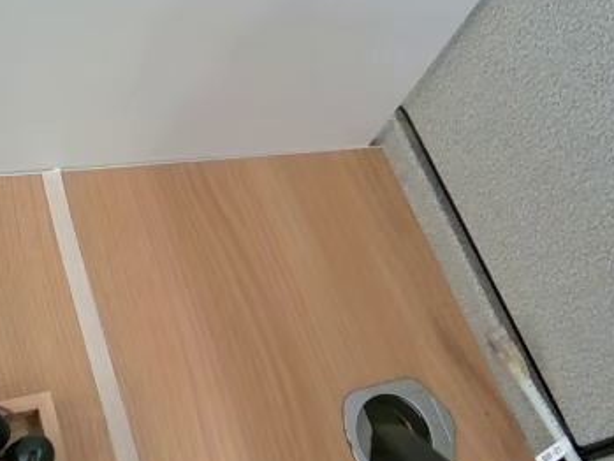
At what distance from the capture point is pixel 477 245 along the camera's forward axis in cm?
50.5

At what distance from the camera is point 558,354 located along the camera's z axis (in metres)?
0.46

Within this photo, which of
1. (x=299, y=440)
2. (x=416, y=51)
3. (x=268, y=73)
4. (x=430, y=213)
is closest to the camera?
(x=299, y=440)

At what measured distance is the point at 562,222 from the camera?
1.445ft

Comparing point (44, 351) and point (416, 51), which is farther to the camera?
point (416, 51)

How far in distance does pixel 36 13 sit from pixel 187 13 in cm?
7.9

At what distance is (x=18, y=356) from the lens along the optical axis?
0.37m

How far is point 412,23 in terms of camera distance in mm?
455

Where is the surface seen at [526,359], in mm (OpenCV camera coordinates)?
(151, 90, 478)

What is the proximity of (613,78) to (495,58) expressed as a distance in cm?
8.8

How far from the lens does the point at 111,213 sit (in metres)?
0.44

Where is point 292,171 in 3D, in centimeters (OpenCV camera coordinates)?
(-1.1, -4.4, 52.4)

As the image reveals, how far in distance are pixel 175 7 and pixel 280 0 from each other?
0.205 ft

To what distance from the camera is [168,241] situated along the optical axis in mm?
448

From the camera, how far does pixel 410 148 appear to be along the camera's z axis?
0.55 m

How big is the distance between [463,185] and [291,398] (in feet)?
0.67

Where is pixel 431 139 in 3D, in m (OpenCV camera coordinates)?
(0.094, -0.068, 0.531)

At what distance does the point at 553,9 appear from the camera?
42.3cm

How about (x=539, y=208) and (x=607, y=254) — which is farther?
(x=539, y=208)

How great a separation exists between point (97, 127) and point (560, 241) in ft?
0.99

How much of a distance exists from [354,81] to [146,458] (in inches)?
11.32

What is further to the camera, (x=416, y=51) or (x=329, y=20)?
(x=416, y=51)

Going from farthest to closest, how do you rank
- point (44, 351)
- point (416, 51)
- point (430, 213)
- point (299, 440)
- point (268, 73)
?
point (430, 213) > point (416, 51) > point (268, 73) > point (299, 440) > point (44, 351)
